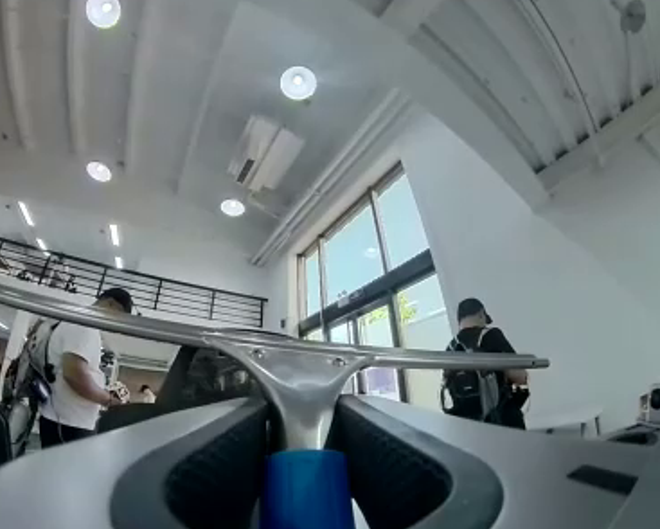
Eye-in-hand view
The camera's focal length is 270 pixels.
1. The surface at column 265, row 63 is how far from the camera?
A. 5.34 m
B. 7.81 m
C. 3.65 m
C
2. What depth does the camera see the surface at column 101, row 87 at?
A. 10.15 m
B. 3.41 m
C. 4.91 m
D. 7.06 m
B
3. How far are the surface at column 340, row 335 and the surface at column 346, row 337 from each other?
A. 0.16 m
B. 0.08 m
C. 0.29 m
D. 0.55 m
A
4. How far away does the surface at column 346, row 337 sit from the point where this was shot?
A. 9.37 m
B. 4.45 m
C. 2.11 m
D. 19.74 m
B
